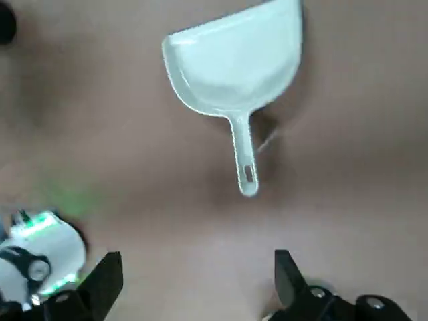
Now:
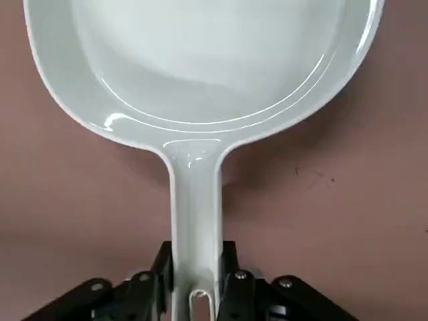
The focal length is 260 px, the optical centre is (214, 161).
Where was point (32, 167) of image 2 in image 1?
[167, 151]
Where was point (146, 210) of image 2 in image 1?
[221, 150]
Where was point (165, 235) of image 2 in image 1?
[233, 158]
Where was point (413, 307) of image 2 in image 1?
[357, 147]
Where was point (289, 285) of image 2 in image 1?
on the gripper
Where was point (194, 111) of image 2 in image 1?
[227, 98]
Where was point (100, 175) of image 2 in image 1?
[197, 143]
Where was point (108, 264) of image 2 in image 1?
[213, 183]
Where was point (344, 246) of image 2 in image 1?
[314, 132]
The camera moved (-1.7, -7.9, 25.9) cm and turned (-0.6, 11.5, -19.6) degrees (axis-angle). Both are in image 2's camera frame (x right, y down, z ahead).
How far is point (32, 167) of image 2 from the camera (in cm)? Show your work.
Same point in image 1: (167, 151)
Lens distortion: small
Without the rotation = (167, 151) rotated by (0.6, -11.5, 19.6) degrees = (118, 122)
Shift in x = 118 - 32 = 86 px
Pixels from centre = 118 - 214 = -96 px
Depth = (focal length · move right - pixels from centre · move ahead) / shift = (260 · (-1.7) - (-96) · 25.9) / 86 = (-442 - (-2486.4)) / 86 = 2044.4 / 86 = 23.8 cm
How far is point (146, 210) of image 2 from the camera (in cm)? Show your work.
Same point in image 1: (221, 150)
Lens distortion: small
Without the rotation = (221, 150) rotated by (0.6, -11.5, 19.6) degrees = (173, 141)
Shift in y = 141 - 210 = -69 px
Pixels from centre = 141 - 161 = -20 px
Depth = (focal length · move down - pixels from centre · move ahead) / shift = (260 · (-7.9) - (-20) · 25.9) / (-69) = (-2054 - (-518)) / (-69) = -1536 / (-69) = 22.3 cm
